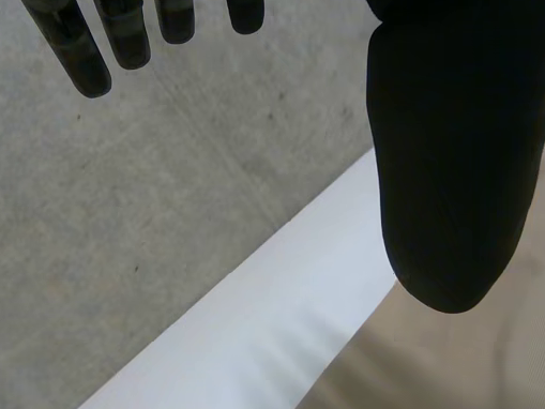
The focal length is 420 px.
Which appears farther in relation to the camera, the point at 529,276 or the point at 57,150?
the point at 57,150

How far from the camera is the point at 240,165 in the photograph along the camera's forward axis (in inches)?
26.02

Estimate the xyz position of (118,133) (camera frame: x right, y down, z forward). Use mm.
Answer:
(-222, -103, 595)

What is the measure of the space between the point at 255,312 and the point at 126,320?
0.775ft

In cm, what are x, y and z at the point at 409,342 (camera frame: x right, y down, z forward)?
(9.5, 9.5, 29.7)

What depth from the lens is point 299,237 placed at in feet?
1.958

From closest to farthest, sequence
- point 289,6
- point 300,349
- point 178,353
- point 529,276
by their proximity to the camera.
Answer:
point 529,276, point 300,349, point 178,353, point 289,6

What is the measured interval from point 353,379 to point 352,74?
0.553m

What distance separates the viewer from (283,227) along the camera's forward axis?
68.1 centimetres

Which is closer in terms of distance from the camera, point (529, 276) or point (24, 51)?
point (529, 276)

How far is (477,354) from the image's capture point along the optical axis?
257 millimetres

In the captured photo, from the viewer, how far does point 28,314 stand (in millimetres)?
567

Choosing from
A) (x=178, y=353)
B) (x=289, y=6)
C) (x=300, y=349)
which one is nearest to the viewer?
(x=300, y=349)

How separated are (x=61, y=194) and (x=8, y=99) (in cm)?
14.4

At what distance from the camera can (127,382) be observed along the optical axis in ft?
1.808

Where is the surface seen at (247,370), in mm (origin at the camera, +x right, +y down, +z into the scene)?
(-23, 154, 393)

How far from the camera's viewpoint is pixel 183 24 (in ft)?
0.431

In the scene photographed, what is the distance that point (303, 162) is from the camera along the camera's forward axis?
2.291 ft

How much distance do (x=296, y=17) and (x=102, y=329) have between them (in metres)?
0.570

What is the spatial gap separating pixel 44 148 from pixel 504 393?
578mm

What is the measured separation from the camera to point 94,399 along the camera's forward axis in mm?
579

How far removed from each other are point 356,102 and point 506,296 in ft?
1.666

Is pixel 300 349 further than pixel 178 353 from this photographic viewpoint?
No
